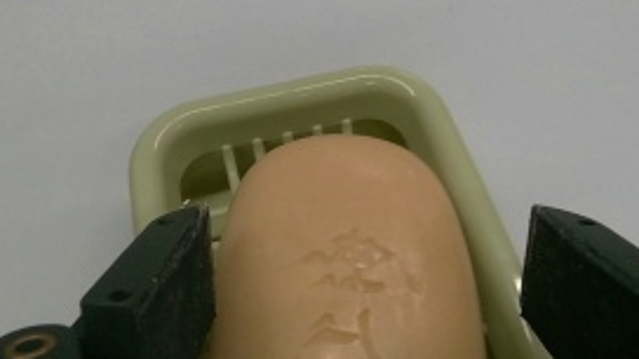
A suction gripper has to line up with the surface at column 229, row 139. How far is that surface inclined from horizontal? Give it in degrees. around 67°
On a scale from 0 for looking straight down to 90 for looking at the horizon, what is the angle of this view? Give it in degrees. around 29°
